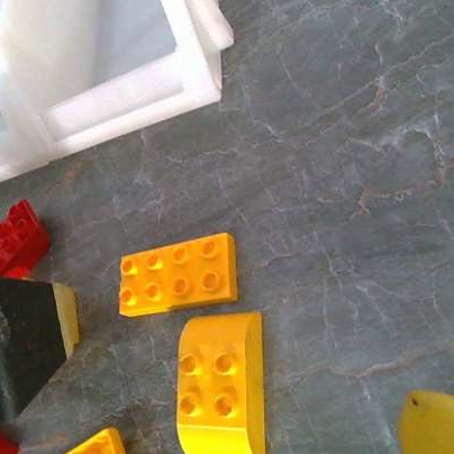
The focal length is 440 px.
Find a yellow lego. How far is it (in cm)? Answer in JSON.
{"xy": [219, 418], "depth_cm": 17.1}
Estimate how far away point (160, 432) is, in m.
0.206
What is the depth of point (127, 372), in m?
0.227
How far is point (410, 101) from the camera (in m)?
0.189
